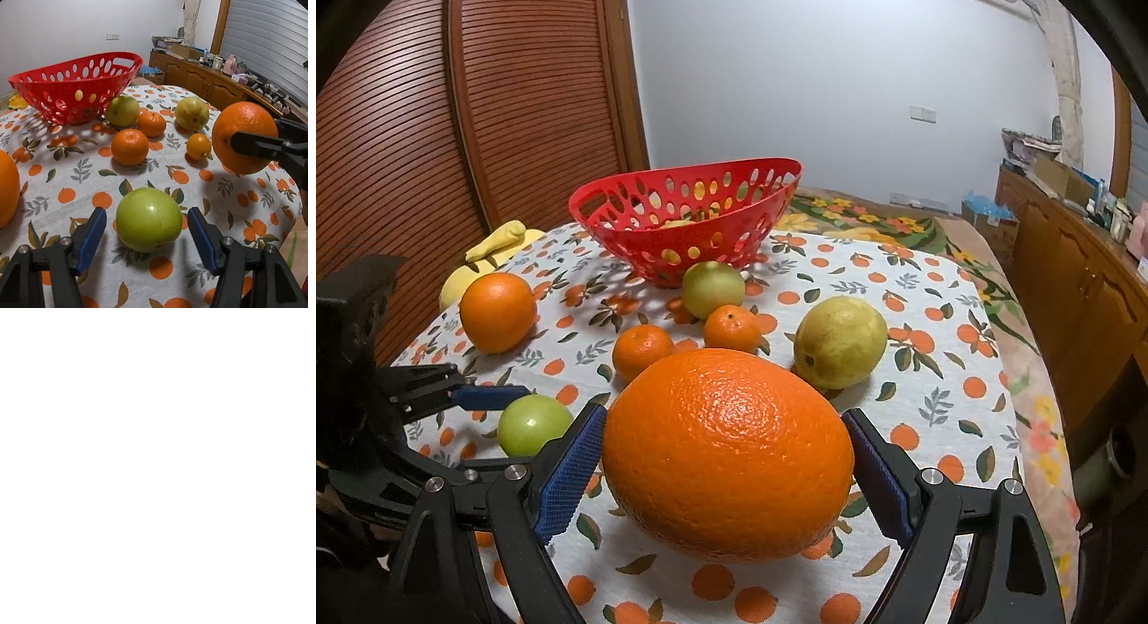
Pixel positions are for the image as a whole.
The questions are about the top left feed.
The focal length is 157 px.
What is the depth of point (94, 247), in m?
0.083
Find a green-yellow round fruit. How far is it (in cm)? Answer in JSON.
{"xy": [123, 110], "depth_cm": 21.3}
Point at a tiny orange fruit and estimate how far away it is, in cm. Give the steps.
Position in the image: (199, 147)
Opposite edges: (199, 132), (199, 161)
Size in the image = 161 - 132 = 29 px
Real size ≈ 3.8 cm
Distance from the camera = focal length · real size / size in the image = 157 · 3.8 / 29 = 20.6 cm
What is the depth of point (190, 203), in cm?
16.4
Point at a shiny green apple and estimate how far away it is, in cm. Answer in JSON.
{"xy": [149, 218], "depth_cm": 9.7}
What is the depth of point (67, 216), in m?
0.134
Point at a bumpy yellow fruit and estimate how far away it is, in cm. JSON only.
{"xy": [192, 113], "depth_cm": 22.7}
